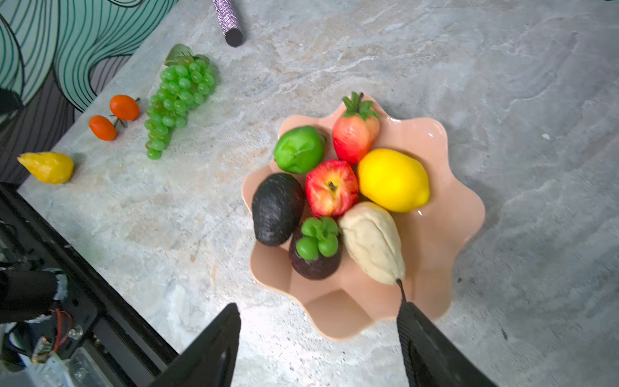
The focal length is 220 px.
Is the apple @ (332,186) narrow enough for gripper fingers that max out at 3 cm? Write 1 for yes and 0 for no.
0
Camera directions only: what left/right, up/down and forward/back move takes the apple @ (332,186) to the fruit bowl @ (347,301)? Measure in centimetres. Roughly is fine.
right by 1 cm, down by 11 cm, back by 1 cm
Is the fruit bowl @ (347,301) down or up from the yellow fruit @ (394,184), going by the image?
down
